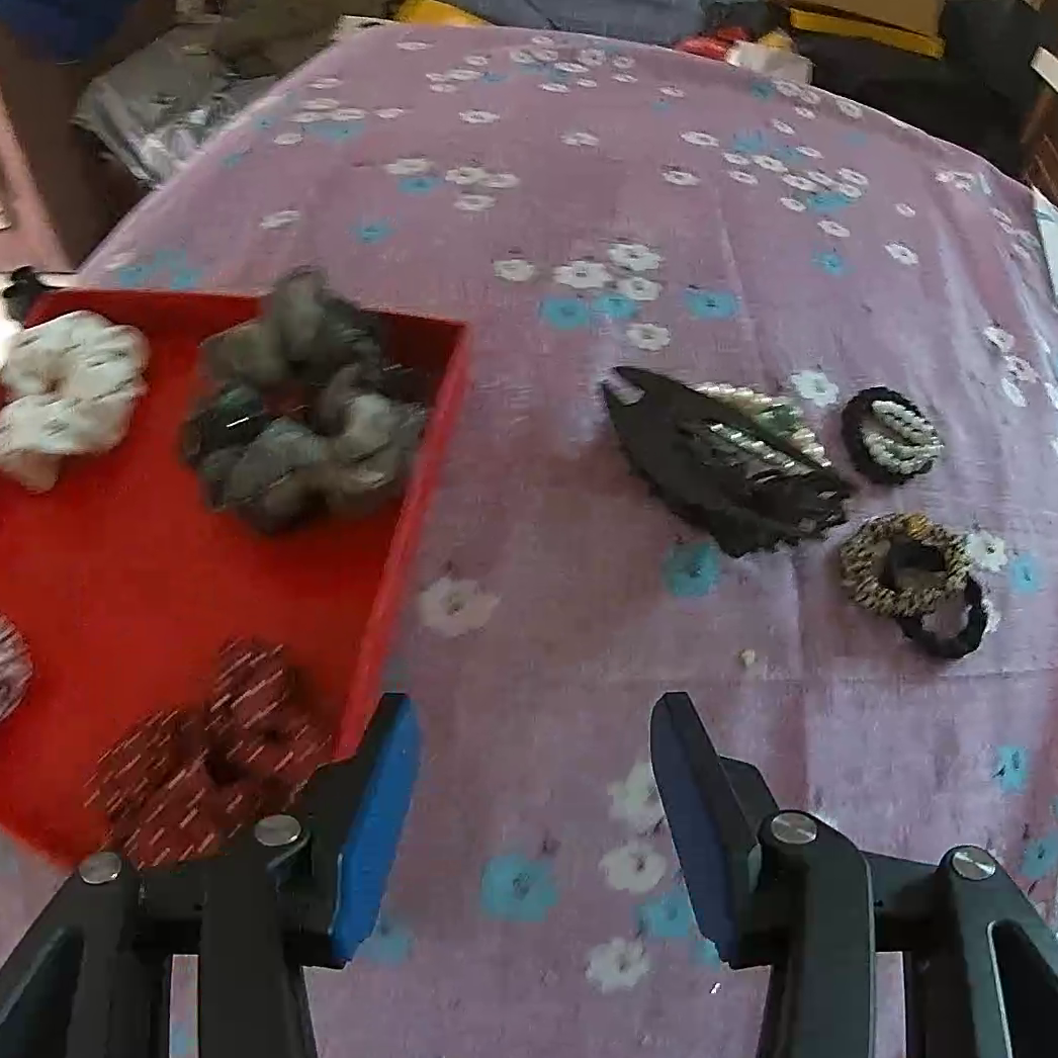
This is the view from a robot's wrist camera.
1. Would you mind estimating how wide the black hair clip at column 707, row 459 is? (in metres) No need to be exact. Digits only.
0.05
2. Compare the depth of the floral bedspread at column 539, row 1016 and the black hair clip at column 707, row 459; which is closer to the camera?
floral bedspread
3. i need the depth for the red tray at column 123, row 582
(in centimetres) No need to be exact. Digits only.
21
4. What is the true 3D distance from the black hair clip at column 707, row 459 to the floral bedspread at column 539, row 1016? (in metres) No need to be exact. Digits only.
0.20
